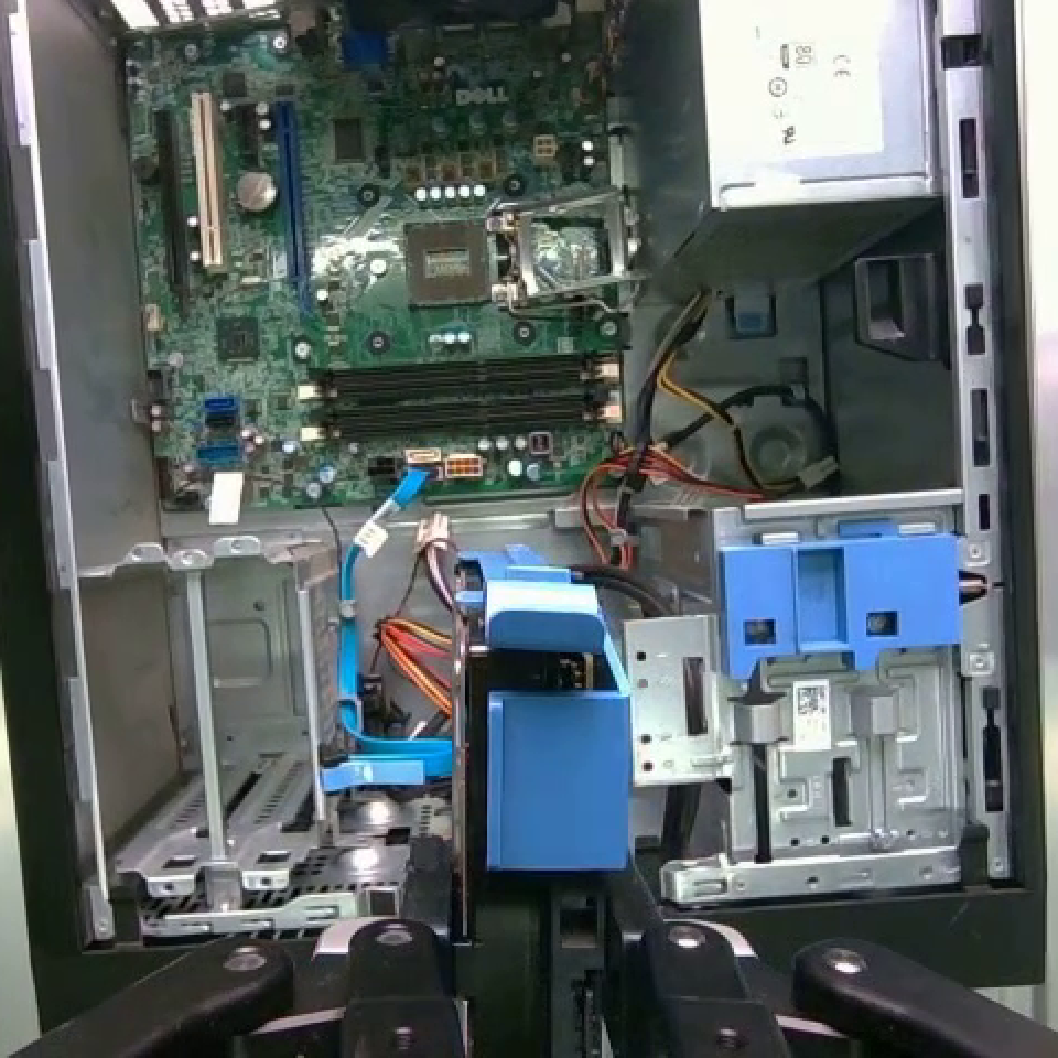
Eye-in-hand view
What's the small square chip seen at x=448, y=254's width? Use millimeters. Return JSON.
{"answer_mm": 41}
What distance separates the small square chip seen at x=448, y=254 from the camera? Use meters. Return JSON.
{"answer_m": 0.44}
